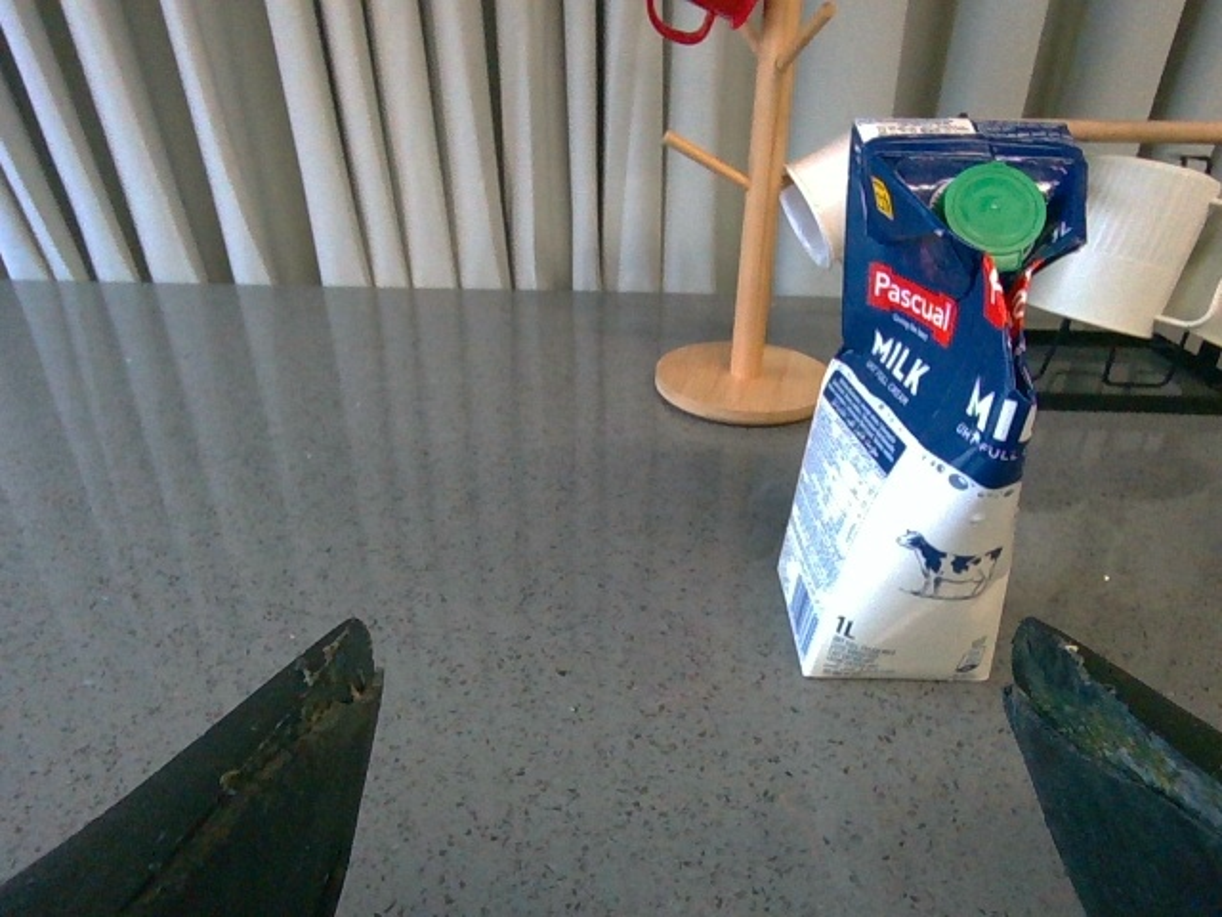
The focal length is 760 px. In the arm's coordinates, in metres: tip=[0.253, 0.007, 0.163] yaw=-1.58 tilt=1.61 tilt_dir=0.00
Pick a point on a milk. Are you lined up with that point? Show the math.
Milk: at (927, 413)
Where the gripper would land if lowered straight down: below the picture
Offset right in the picture ≈ 0.093 m
Offset up in the picture ≈ 0.144 m
Picture right, in the arm's axes = (cos(yaw), sin(yaw)) = (cos(-1.58), sin(-1.58)) = (-0.009, -1.000)
Picture up, in the arm's axes = (-sin(yaw), cos(yaw)) = (1.000, -0.009)
Move = offset right * picture right + offset up * picture up = 0.093 * (-0.009, -1.000) + 0.144 * (1.000, -0.009) = (0.143, -0.094) m
Target = tip + move = (0.253, 0.007) + (0.143, -0.094) = (0.396, -0.087) m
Length of the move = sqrt(0.143^2 + (-0.094)^2) = 0.171 m
Lined up (within 0.02 m)? 0.171 >= 0.02, so no
